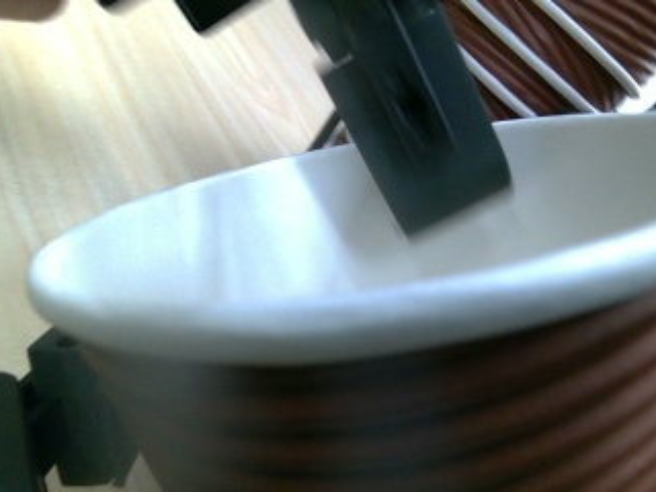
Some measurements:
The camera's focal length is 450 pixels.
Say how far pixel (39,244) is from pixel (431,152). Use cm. 13.7 centimeters.
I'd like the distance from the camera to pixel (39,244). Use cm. 15.0 centimeters.
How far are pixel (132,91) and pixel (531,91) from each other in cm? 18.7 centimeters.
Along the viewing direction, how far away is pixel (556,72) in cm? 14.8 centimeters.
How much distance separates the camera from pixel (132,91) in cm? 22.7 centimeters.
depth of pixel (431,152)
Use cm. 7.2 centimeters.
